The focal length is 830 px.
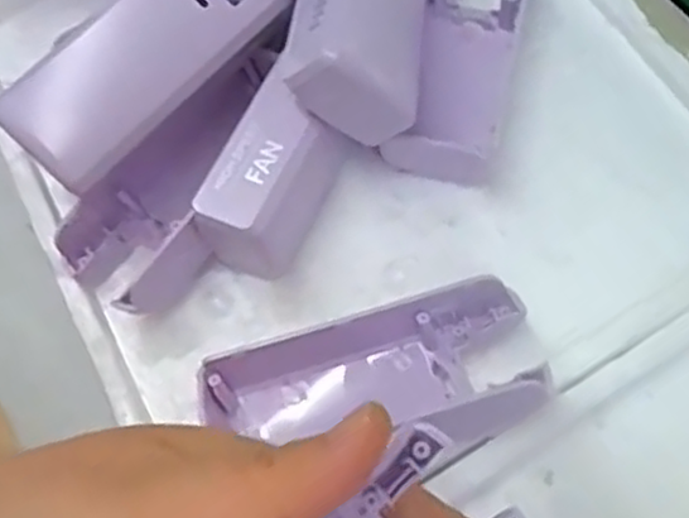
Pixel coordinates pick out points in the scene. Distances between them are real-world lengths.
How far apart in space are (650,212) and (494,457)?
4.26 inches

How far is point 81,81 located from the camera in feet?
0.937

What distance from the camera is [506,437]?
276 mm

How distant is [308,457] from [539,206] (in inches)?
6.56

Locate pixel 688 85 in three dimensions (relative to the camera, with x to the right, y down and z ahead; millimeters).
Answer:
(135, -68, 315)

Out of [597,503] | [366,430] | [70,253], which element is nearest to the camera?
[366,430]

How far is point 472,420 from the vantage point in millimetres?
258

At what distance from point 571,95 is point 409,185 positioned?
75mm

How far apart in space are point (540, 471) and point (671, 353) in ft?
0.197

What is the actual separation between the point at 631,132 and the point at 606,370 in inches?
3.87

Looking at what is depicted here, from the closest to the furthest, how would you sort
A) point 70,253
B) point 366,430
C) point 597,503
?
point 366,430
point 597,503
point 70,253

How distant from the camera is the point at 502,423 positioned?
265 millimetres

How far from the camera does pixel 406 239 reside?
12.40 inches

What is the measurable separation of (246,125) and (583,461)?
16.2 centimetres

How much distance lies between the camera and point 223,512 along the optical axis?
17.5 centimetres

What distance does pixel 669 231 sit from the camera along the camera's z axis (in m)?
0.298

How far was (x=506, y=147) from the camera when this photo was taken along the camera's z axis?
1.042 ft

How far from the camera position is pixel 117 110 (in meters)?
0.287

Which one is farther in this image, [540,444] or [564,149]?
[564,149]

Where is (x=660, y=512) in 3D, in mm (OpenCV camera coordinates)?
(102, 81, 267)

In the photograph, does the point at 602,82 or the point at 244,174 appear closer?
the point at 244,174

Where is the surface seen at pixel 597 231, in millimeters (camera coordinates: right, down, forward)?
(94, -10, 303)

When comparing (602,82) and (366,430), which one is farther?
(602,82)
